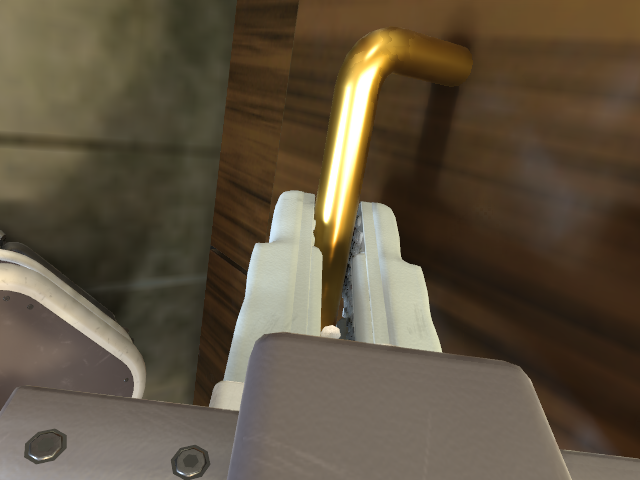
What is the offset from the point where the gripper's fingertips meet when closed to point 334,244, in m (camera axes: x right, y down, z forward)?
(0.001, 0.003, -0.018)

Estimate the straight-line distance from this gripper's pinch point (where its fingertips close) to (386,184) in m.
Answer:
0.035

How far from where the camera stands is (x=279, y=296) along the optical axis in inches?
4.26

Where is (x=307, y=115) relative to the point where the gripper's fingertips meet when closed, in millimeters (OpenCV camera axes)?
(-8, -50, 54)

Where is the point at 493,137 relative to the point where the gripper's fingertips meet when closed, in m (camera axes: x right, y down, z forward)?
(0.047, -0.028, -0.011)

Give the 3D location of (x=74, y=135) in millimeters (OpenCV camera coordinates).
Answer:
(-450, -191, 942)

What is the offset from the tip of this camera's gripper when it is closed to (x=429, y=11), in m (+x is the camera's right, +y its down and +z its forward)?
(0.032, -0.071, 0.004)

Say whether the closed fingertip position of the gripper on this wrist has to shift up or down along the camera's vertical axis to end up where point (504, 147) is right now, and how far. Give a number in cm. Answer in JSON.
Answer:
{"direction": "up", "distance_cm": 2.5}

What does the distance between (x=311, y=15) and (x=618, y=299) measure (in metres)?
0.154

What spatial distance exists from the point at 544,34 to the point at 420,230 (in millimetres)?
67

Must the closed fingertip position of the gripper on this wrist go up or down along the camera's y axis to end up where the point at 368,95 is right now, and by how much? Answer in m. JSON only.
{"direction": "up", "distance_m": 0.035}

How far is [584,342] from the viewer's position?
13.0cm

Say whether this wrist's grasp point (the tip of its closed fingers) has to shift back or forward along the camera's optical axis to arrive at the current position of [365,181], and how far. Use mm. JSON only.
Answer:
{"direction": "forward", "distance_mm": 30}

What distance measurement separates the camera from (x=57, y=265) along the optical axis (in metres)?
0.997

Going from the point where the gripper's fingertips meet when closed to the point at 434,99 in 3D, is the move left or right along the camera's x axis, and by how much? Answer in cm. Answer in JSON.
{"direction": "right", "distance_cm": 3.3}

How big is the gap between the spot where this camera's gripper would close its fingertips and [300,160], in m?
0.069

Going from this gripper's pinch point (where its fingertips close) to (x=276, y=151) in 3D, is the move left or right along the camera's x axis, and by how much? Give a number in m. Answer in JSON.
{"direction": "left", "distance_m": 0.076}

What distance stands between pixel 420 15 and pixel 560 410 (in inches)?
4.91

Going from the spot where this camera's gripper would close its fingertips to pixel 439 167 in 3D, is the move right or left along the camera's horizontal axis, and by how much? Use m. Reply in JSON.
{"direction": "right", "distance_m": 0.035}

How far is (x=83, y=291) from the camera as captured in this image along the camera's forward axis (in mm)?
950
